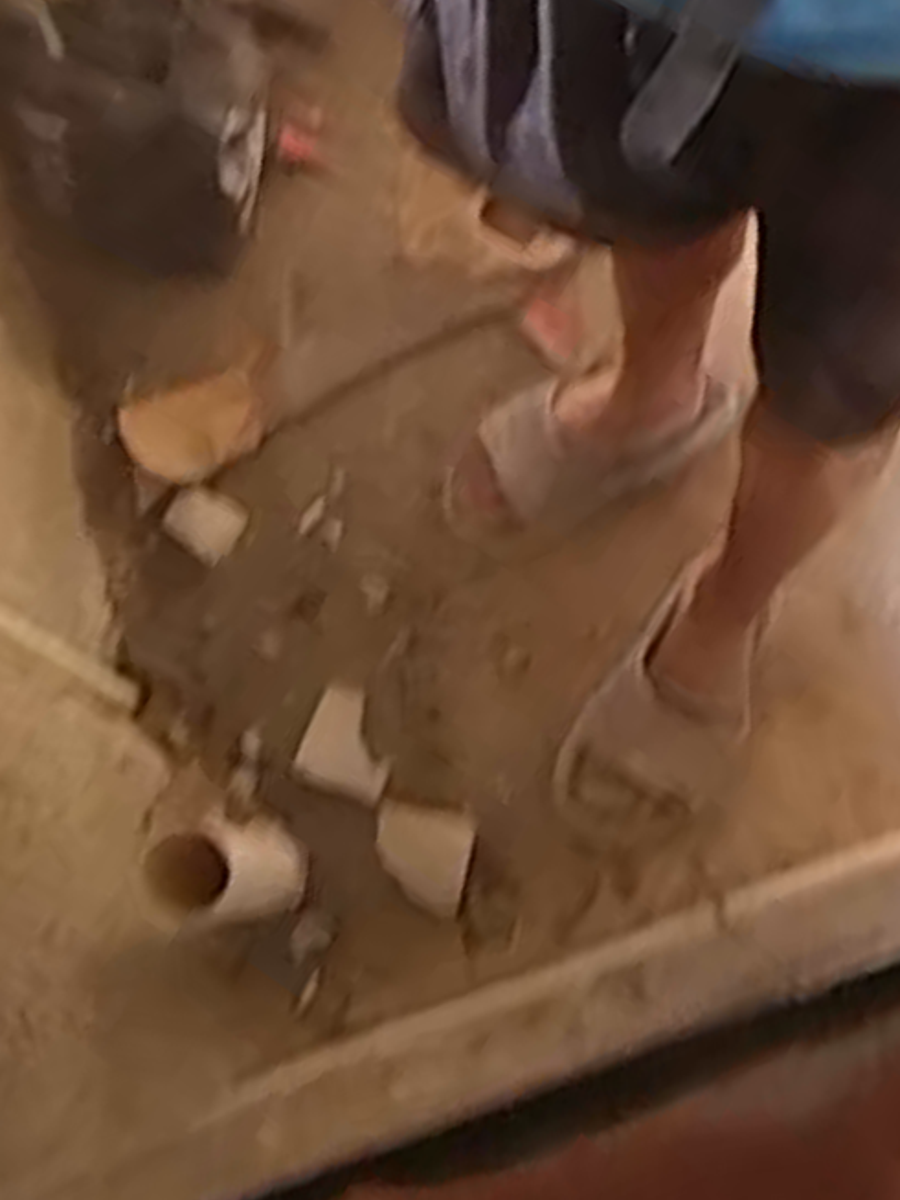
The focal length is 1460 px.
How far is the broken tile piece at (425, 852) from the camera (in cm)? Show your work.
Opposite edges: (433, 808), (433, 916)
Real size ≈ 8.8 cm
Size in the image = 916 - 808 = 108 px
Depth = focal length * real size / size in the image = 1460 * 8.8 / 108 = 119.0 cm
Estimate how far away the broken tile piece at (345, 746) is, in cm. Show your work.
Opposite edges: (361, 691), (323, 791)
Real size ≈ 8.9 cm
Size in the image = sqrt((361 - 323)^2 + (791 - 691)^2) = 107 px
Depth = focal length * real size / size in the image = 1460 * 8.9 / 107 = 121.4 cm
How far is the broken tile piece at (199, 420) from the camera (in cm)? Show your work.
Opposite edges: (123, 450), (264, 408)
Real size ≈ 13.1 cm
Size in the image = sqrt((264 - 123)^2 + (450 - 408)^2) = 147 px
Depth = focal length * real size / size in the image = 1460 * 13.1 / 147 = 130.1 cm
